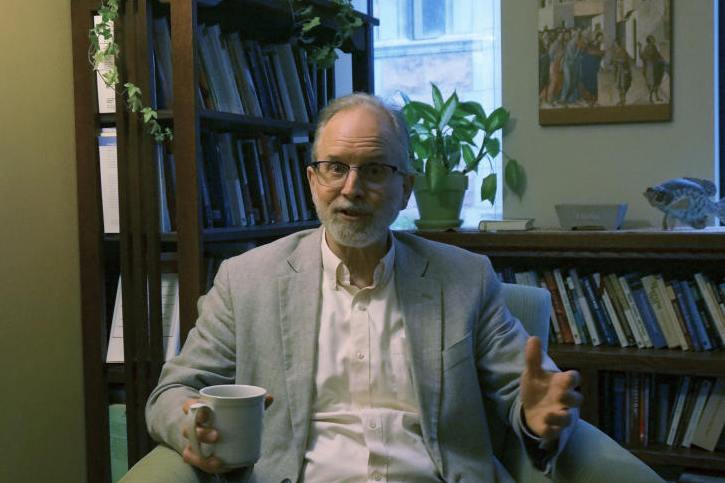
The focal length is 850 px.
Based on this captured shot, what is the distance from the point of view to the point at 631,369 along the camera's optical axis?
8.28 ft

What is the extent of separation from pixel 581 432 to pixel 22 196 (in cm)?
149

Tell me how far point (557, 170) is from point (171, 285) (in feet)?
4.77

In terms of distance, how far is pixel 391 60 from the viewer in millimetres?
3488

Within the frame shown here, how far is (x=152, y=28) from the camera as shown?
7.48 ft

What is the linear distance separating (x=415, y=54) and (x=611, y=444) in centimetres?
220

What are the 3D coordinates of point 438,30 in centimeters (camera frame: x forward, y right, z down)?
(341, 30, -84)

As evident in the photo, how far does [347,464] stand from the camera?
1.65 metres

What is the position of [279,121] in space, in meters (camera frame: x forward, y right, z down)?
(2.67, -0.26, -0.37)

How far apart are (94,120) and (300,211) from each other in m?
0.79

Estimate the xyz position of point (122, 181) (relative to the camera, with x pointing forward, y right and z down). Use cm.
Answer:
(229, -63, -16)

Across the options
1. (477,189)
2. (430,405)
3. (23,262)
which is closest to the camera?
(430,405)

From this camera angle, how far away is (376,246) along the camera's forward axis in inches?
71.8

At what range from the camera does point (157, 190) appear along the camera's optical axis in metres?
2.30

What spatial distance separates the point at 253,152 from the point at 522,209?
1.04m

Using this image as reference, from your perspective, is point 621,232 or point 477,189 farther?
point 477,189

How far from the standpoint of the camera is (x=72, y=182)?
236 cm

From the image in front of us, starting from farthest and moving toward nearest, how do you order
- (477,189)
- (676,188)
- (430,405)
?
(477,189), (676,188), (430,405)

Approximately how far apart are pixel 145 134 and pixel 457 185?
1.10m

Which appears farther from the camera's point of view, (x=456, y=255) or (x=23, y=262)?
(x=23, y=262)

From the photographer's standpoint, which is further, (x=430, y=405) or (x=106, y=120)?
(x=106, y=120)

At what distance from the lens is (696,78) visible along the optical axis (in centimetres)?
285

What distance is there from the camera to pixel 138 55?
7.37 ft
